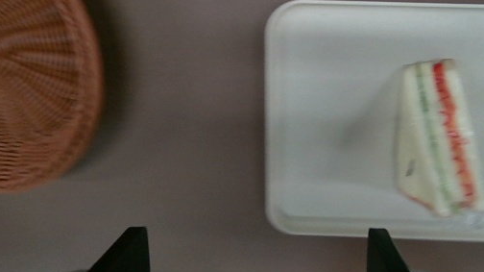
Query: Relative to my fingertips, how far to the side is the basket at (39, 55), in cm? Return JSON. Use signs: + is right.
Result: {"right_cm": -23.6}
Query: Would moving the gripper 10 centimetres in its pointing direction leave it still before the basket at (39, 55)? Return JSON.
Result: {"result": true}
